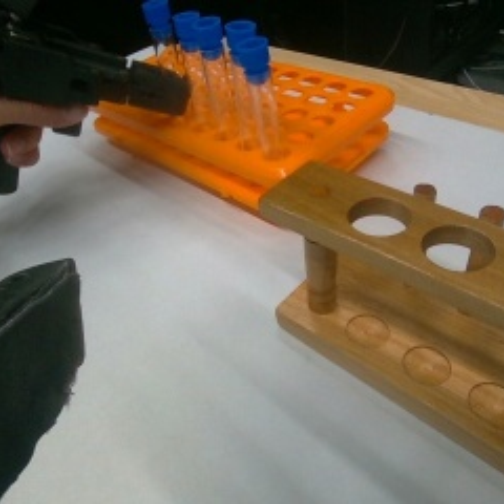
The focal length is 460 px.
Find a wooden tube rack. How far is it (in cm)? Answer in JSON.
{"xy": [414, 322], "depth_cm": 21.4}
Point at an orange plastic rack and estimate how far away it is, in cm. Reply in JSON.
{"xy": [334, 108], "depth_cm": 31.5}
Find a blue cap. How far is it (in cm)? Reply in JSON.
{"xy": [208, 26], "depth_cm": 25.4}
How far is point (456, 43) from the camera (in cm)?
169.3
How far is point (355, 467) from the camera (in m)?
0.186
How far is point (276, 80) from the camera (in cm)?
35.6
